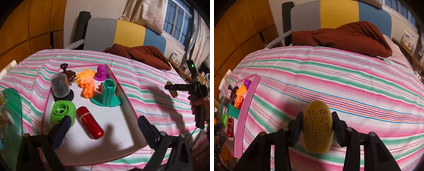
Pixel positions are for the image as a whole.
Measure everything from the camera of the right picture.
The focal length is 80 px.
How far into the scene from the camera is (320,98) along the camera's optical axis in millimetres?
182

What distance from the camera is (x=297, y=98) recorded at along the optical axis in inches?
7.35

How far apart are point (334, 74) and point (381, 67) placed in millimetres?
199

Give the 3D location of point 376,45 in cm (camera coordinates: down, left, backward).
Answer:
(-18.4, -23.4, -21.3)

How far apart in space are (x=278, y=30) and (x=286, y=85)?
4.800 ft

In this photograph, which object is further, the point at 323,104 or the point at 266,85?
the point at 266,85

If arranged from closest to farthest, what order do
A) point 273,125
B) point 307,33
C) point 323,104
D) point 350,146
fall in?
point 350,146 < point 323,104 < point 273,125 < point 307,33

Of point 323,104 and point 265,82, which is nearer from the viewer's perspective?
point 323,104

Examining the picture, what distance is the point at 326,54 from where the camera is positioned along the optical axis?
0.916ft

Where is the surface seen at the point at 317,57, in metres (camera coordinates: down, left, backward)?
(-0.123, 0.000, -0.272)

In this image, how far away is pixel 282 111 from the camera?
17.3 cm

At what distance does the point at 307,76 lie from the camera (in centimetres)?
22.3

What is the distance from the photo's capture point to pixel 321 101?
0.368 feet

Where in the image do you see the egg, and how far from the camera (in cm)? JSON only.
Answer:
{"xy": [318, 126], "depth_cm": 9.0}

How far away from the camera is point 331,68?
23.4 centimetres

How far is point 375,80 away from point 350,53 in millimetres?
147

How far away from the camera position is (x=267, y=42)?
35.44 inches
